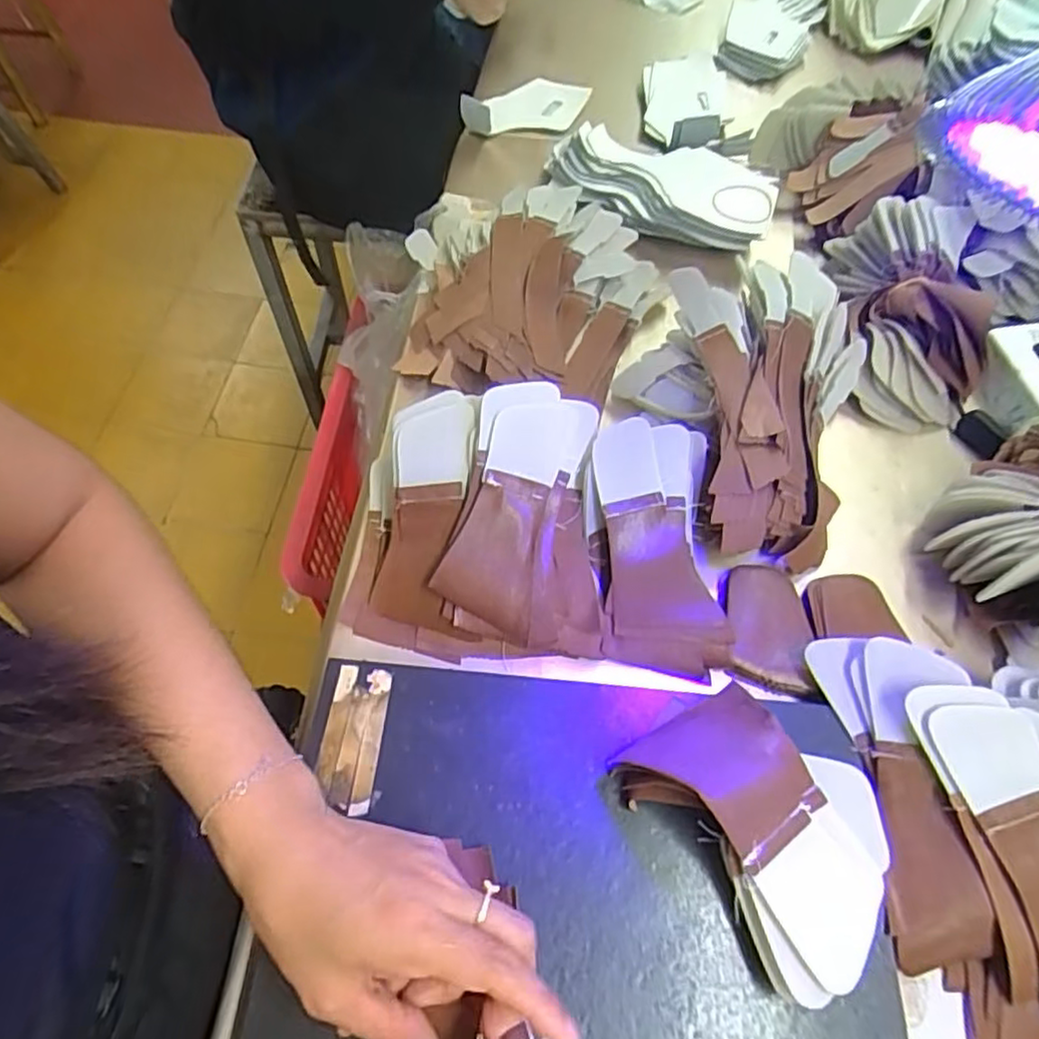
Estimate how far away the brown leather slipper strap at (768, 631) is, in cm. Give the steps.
Endpoints: (759, 565), (780, 693)
True span ≈ 8.3 cm
Span in the image = √((780 − 759)² + (693 − 565)²) = 130 px
Focal length ≈ 670 px
Distance from the camera = focal length × true span / span in the image = 670 × 8.3 / 130 = 42.8 cm
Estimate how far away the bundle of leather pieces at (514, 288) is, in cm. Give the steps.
Endpoints: (422, 296), (662, 296)
True span ≈ 20.2 cm
Span in the image = 662 − 422 = 240 px
Distance from the camera = focal length × true span / span in the image = 670 × 20.2 / 240 = 56.4 cm
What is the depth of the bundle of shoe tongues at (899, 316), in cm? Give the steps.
Endpoints: (890, 196), (941, 429)
True span ≈ 18.9 cm
Span in the image = √((941 − 890)² + (429 − 196)²) = 239 px
Distance from the camera = focal length × true span / span in the image = 670 × 18.9 / 239 = 53.0 cm
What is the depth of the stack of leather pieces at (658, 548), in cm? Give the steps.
Endpoints: (647, 420), (667, 672)
True span ≈ 16.5 cm
Span in the image = √((667 − 647)² + (672 − 420)²) = 253 px
Distance from the camera = focal length × true span / span in the image = 670 × 16.5 / 253 = 43.7 cm
